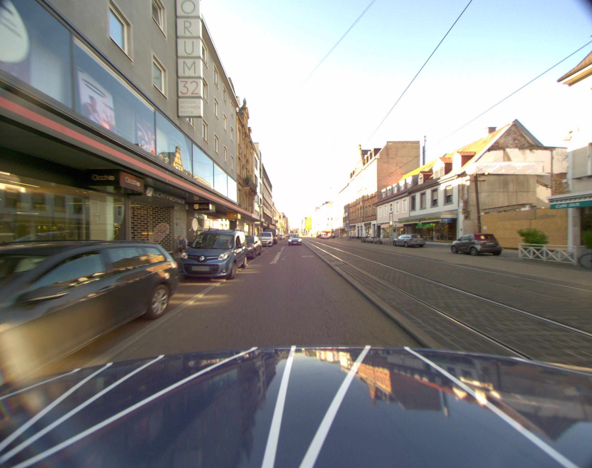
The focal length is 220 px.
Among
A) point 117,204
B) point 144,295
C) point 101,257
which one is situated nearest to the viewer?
point 101,257

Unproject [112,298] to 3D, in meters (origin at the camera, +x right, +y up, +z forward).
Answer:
(-2.60, -0.90, 3.01)

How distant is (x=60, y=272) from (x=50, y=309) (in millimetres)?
634

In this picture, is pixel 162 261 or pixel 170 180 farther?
pixel 170 180

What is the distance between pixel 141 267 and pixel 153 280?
0.30 meters

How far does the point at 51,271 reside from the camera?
8.03 ft

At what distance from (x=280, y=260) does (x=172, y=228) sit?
641cm

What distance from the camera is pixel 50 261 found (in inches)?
104

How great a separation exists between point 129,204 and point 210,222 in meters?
8.89

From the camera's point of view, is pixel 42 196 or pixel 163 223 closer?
pixel 42 196

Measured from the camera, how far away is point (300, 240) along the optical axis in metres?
30.8

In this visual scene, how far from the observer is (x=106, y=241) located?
7.73 meters

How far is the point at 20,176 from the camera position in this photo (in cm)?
510

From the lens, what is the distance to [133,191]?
692cm

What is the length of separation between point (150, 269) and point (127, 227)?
19.4 ft

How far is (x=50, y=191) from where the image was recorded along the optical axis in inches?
263

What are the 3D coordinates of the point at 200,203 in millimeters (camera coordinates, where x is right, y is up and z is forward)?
(-5896, 1832, 13040)

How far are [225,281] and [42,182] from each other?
17.6ft

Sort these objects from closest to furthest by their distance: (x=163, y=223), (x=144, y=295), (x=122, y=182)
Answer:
(x=144, y=295)
(x=122, y=182)
(x=163, y=223)

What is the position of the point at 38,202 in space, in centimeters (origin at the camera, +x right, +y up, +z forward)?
(-1100, 133, 904)

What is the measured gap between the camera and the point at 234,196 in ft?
79.6

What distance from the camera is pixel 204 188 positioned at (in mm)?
13843

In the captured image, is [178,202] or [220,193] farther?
[220,193]
